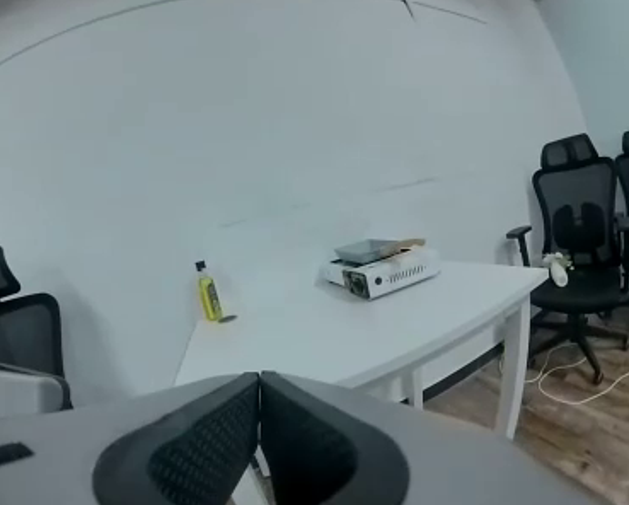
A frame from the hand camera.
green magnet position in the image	Green magnet not found.
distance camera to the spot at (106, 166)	75 cm.
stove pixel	(382, 268)
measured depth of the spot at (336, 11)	105 cm.
